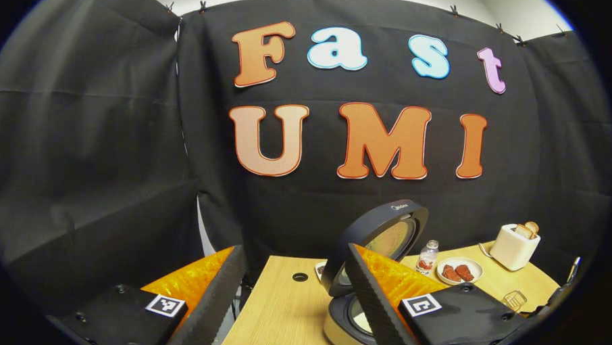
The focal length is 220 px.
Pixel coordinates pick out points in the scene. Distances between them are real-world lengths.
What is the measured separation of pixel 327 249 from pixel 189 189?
2.273 ft

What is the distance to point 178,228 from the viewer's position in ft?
2.438

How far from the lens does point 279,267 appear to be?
2.583 feet

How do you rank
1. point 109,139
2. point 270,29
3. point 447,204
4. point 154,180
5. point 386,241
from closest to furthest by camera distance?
point 386,241, point 109,139, point 154,180, point 270,29, point 447,204

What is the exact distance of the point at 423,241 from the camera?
833mm

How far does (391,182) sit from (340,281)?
541 millimetres

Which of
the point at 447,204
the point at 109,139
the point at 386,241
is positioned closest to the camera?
the point at 386,241

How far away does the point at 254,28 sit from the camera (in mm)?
721

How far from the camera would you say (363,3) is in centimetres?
65.6

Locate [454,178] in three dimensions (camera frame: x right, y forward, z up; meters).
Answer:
(0.641, 0.769, -0.041)

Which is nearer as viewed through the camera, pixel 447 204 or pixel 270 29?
pixel 270 29

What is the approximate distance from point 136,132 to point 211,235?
0.670 metres

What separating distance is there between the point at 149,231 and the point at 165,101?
1.910 feet

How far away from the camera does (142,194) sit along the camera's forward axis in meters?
0.568

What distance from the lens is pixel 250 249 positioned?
1057mm

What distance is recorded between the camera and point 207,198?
0.935 metres

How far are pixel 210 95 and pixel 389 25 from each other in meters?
0.873

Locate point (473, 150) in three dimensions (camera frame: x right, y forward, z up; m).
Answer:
(0.740, 0.732, 0.094)

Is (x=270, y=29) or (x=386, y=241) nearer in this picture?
(x=386, y=241)

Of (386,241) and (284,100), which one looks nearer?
(386,241)

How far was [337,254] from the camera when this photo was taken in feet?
1.092

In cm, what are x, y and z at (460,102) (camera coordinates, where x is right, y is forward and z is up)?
(66.5, 70.1, 32.1)

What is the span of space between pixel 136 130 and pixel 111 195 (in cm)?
27.2
